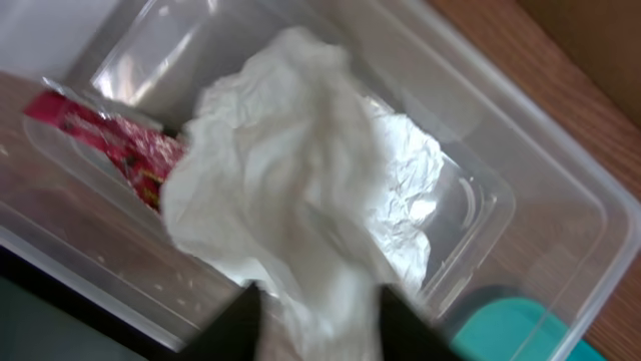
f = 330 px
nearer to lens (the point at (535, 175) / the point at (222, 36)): point at (535, 175)
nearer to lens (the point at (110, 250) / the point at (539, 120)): point at (539, 120)
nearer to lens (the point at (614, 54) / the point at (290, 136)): point at (290, 136)
